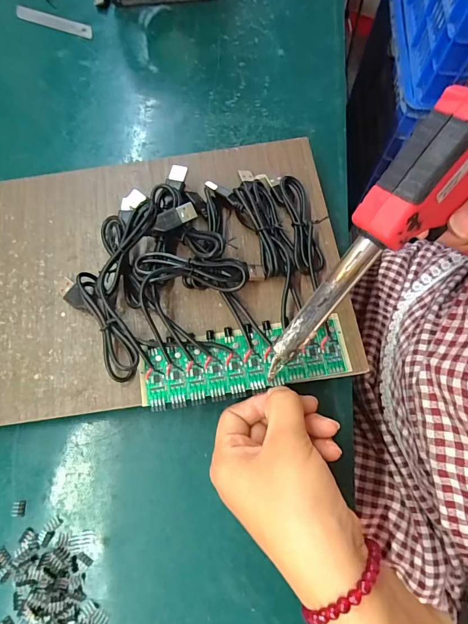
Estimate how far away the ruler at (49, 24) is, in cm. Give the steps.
Edges: (15, 11), (92, 33)
Physical span: about 8.9 cm
Span in the image = sqrt((92 - 15)^2 + (33 - 11)^2) = 80 px
Focal length: about 380 px
Depth = focal length * physical span / span in the image = 380 * 8.9 / 80 = 42.3 cm
